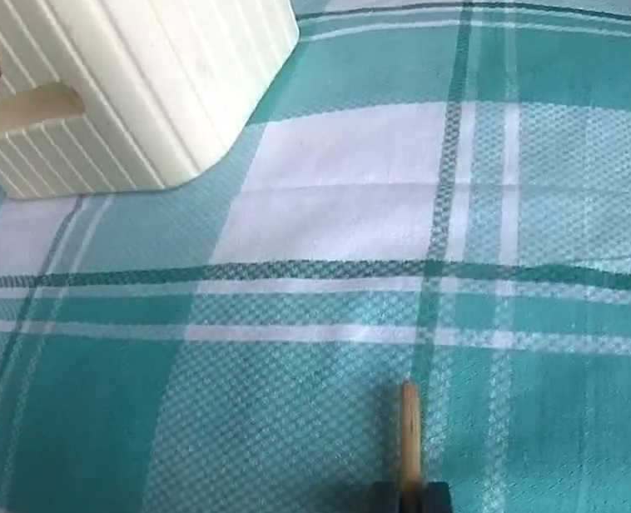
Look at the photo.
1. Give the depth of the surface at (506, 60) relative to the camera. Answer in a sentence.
The range from the camera to the surface at (506, 60) is 0.21 m.
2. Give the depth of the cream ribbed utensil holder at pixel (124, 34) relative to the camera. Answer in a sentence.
The range from the camera to the cream ribbed utensil holder at pixel (124, 34) is 0.15 m.
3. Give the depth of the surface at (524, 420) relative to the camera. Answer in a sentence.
The range from the camera to the surface at (524, 420) is 0.12 m.
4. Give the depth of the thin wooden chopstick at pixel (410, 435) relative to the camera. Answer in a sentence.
The range from the camera to the thin wooden chopstick at pixel (410, 435) is 0.12 m.
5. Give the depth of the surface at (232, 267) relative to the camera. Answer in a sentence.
The range from the camera to the surface at (232, 267) is 0.18 m.
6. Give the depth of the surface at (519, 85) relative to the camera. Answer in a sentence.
The range from the camera to the surface at (519, 85) is 0.19 m.
